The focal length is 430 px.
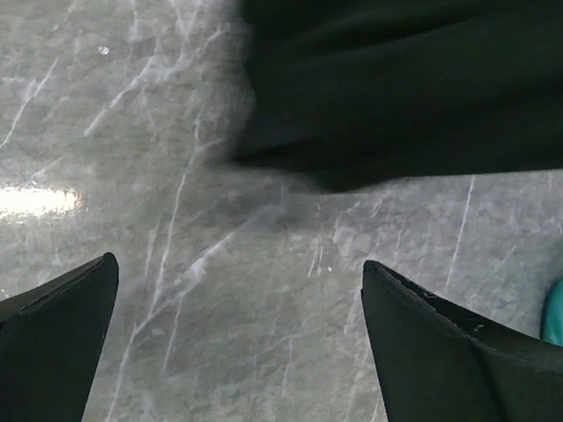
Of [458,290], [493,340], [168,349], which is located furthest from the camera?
[458,290]

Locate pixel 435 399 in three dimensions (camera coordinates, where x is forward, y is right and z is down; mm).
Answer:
(91, 33, 40)

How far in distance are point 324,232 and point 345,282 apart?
0.050m

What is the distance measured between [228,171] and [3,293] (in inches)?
7.25

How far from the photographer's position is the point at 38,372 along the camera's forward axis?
9.3 cm

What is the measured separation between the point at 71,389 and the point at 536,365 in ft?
0.350

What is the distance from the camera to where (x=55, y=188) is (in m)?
0.291

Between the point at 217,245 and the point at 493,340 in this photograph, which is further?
the point at 217,245

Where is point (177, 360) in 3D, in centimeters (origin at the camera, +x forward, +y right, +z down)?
(31.9, -8.0, 11.4)

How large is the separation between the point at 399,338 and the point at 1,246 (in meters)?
0.272

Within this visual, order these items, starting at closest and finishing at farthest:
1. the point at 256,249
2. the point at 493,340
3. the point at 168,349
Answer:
the point at 493,340, the point at 168,349, the point at 256,249

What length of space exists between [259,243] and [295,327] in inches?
3.11

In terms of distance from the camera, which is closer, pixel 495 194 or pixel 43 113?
pixel 43 113

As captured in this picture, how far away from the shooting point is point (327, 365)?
14.81 inches

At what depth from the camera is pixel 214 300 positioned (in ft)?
1.103

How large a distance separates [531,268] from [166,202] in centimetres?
42.3

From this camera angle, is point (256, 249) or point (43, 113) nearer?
point (43, 113)

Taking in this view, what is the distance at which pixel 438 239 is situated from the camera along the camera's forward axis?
0.444 metres

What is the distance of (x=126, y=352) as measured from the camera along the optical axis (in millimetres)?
303

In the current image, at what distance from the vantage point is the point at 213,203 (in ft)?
1.122

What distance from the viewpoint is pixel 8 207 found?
0.909 ft

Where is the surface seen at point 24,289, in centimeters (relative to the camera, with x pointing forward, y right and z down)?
(27.8, -17.5, 5.4)

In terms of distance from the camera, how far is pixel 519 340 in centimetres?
8.4
